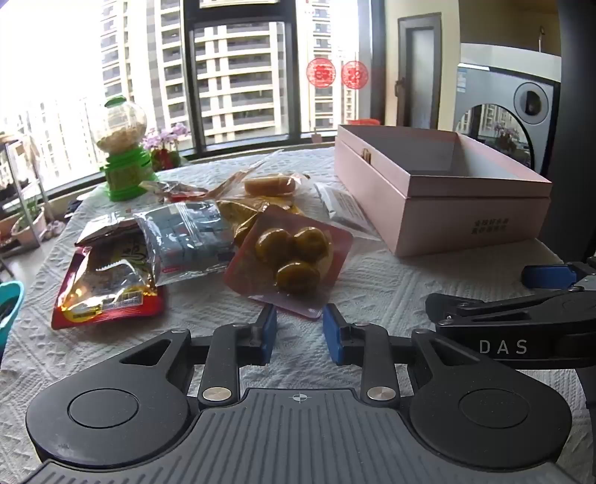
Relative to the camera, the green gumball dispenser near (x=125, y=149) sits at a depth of 31.9cm.
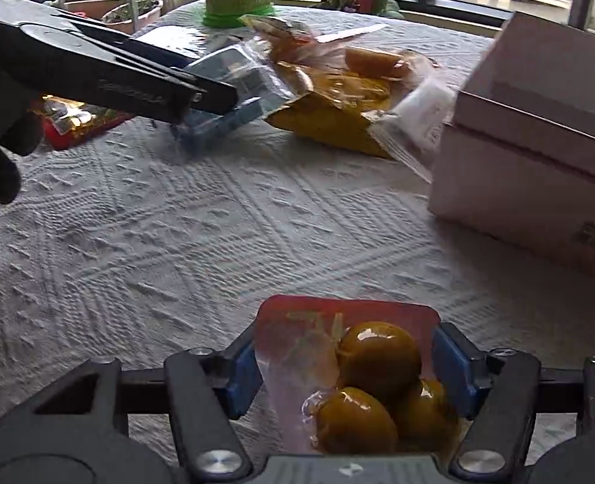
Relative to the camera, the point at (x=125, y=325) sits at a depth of 17.4cm.
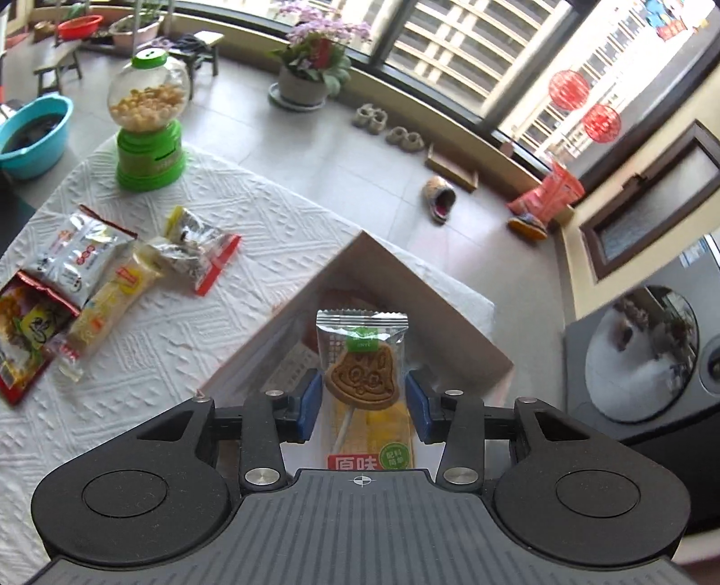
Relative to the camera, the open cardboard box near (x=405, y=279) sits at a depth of 30.5cm.
